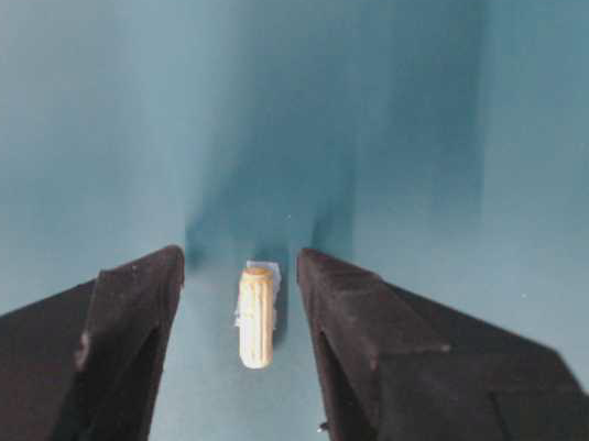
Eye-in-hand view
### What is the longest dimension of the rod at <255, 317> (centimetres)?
In the real world, the longest dimension of the rod at <255, 317> is about 2.6 centimeters.

